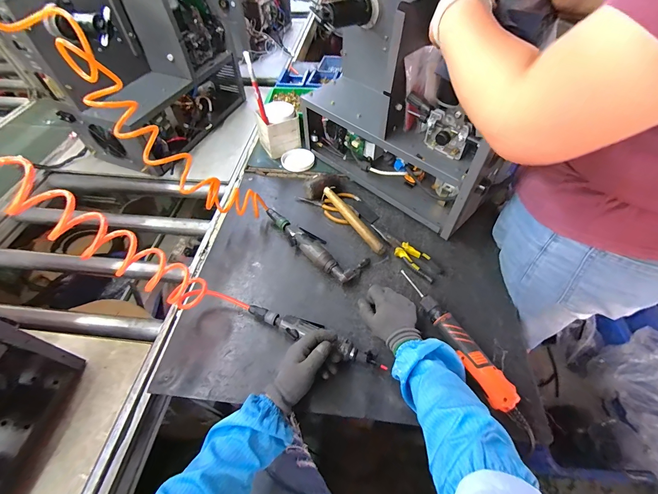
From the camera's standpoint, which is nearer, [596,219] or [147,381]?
[596,219]

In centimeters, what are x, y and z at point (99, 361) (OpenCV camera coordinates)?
(-45.9, 22.9, 59.6)

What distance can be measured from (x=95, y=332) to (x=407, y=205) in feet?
2.620

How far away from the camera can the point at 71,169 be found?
3.261ft

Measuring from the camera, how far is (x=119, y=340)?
63.2cm

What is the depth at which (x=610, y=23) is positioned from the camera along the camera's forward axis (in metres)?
0.247

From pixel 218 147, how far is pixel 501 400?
1.045 m

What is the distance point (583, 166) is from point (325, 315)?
0.499 meters

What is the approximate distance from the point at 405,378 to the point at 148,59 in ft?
3.800

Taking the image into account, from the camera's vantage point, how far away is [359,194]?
0.839m

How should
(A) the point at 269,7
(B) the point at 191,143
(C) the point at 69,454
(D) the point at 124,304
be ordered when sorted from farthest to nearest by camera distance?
1. (A) the point at 269,7
2. (B) the point at 191,143
3. (D) the point at 124,304
4. (C) the point at 69,454

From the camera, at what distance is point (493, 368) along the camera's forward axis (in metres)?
0.524

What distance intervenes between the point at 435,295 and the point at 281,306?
337mm

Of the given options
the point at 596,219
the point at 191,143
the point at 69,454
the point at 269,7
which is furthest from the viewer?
the point at 269,7

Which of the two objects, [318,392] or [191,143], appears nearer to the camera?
[318,392]

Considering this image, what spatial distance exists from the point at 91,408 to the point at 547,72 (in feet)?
2.730

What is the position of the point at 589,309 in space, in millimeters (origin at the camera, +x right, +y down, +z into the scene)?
(447, 108, 512)

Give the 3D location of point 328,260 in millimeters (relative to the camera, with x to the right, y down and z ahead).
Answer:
(0, 31, 675)

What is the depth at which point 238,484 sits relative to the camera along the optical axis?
403 mm

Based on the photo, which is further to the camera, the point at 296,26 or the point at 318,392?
the point at 296,26

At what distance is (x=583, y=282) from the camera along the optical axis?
1.578 feet

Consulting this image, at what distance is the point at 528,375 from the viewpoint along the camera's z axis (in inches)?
21.39

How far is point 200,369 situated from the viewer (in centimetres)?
57.5
